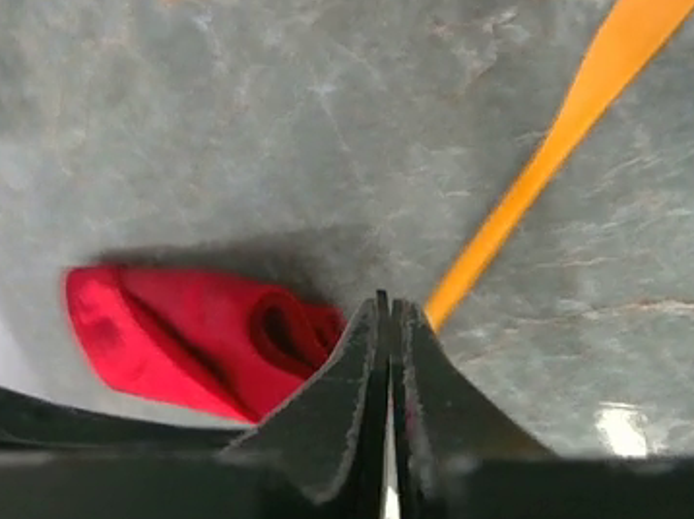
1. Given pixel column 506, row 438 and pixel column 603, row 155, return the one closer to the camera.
pixel column 506, row 438
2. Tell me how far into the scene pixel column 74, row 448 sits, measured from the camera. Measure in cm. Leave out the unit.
22.3
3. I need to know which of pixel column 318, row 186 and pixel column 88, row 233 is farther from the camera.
pixel column 88, row 233
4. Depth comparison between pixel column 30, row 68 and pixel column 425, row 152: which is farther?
pixel column 30, row 68
